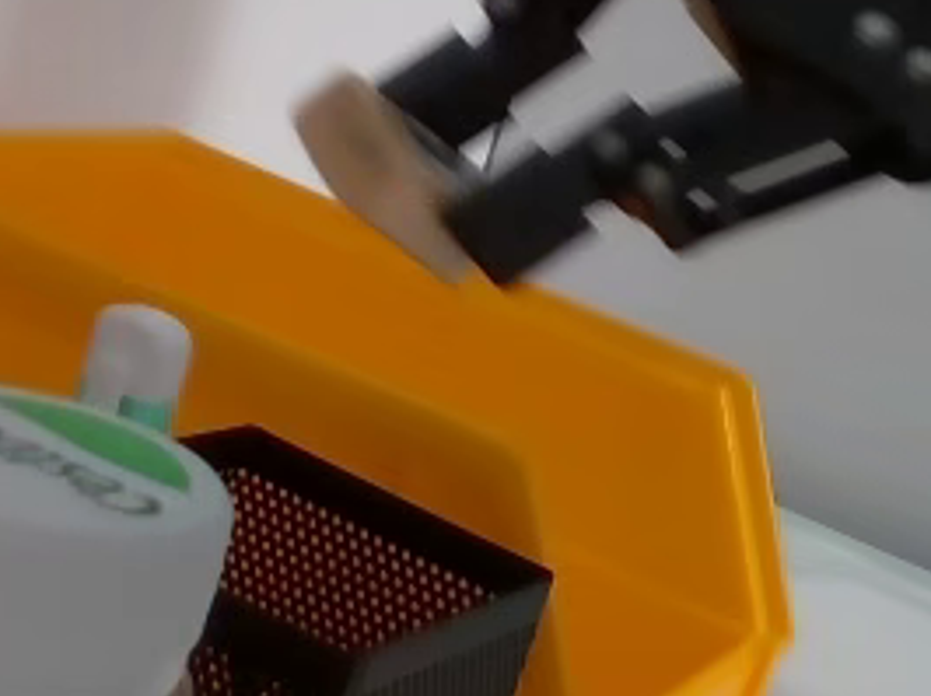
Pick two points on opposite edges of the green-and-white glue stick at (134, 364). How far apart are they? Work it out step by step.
Actual span ≈ 1.5 cm
Edges: (86, 353), (184, 377)
Span in the image = √((184 − 86)² + (377 − 353)²) = 101 px
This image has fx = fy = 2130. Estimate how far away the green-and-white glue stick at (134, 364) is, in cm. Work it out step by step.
Depth = focal length × actual span ÷ span in the image = 2130 × 1.5 ÷ 101 = 31.6 cm
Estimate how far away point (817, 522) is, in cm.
91.0
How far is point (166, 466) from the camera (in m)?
0.174
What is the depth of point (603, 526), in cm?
54.7
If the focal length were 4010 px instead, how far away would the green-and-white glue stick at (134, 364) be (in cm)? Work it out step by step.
Depth = focal length × actual span ÷ span in the image = 4010 × 1.5 ÷ 101 = 59.6 cm
